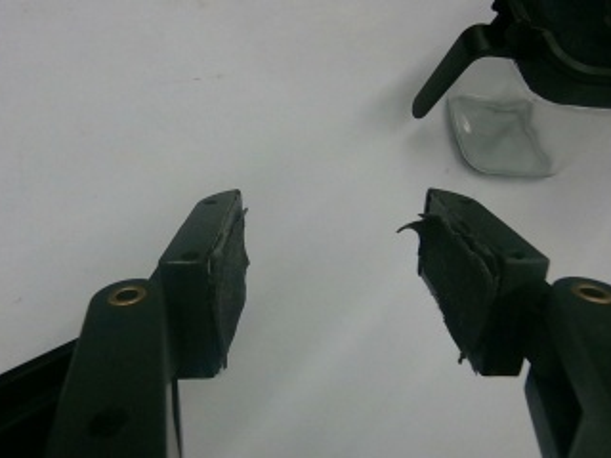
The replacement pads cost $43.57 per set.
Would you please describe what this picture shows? Two black gripper fingers with worn pads are held open above a white surface, with a clear, squarish item and part of a black object with a curved arm at the upper right.
Please tell me the depth of the spot near column 503, row 134 as seen from the camera. Measure in cm. Roughly is fine. ~29 centimetres
Please tell me the depth of the spot at pixel column 510, row 310 as seen from the camera. Measure in cm. Roughly is fine. ~8 centimetres
depth of the spot at pixel column 424, row 312
Measure in cm. Roughly is fine. ~22 centimetres
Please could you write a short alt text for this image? An open black gripper over a white surface, near a small transparent item.
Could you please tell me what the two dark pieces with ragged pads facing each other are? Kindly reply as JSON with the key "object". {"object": "gripper fingers"}
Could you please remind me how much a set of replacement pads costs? A set of replacement pads costs $43.57.
